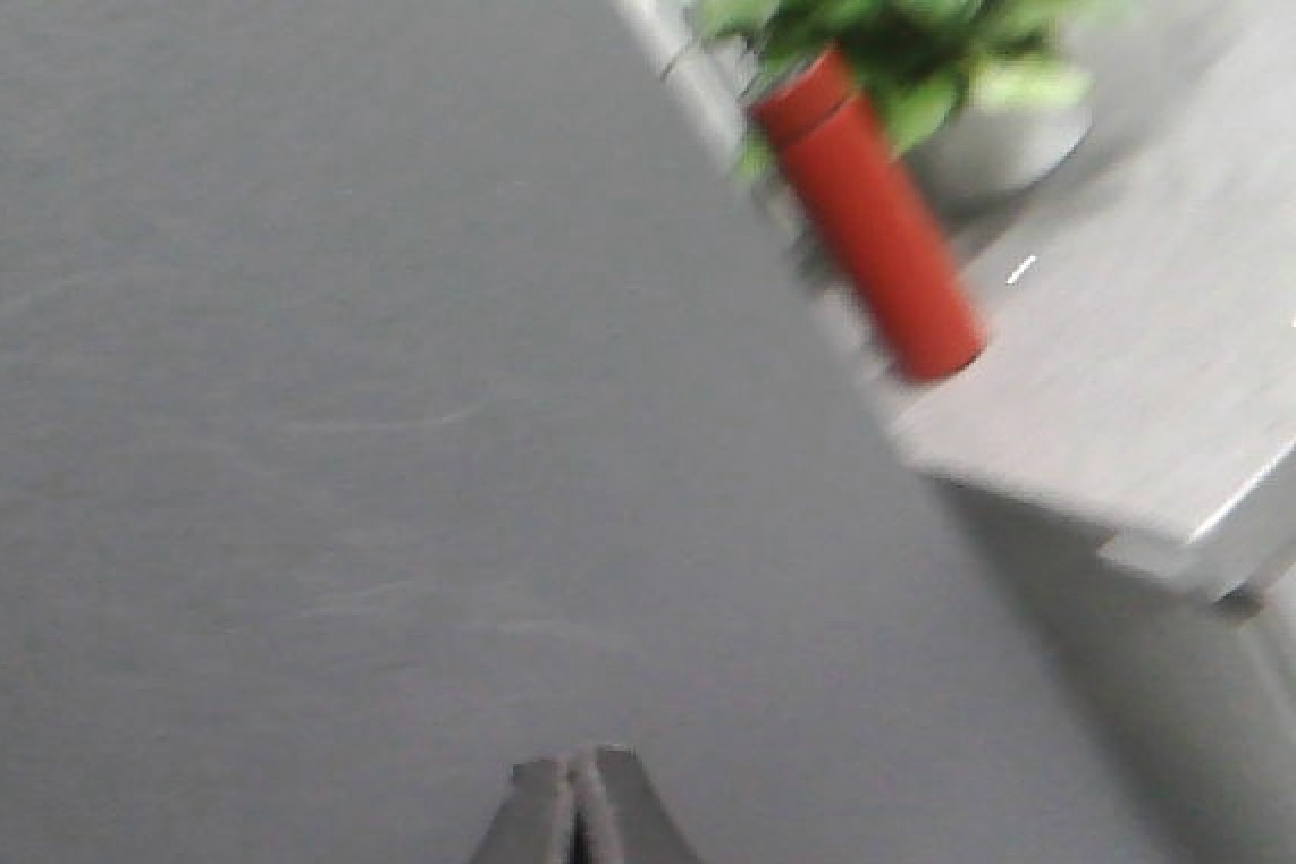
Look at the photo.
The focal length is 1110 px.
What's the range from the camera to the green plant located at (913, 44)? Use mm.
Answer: Looks like 769mm.
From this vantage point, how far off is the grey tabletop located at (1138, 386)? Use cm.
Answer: 60.4cm, roughly.
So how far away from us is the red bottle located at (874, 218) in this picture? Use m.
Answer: It's 0.677m away.
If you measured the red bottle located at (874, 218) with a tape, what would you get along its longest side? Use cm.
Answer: Maybe 21.4cm.
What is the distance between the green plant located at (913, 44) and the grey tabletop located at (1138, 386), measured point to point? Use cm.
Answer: ~31.2cm
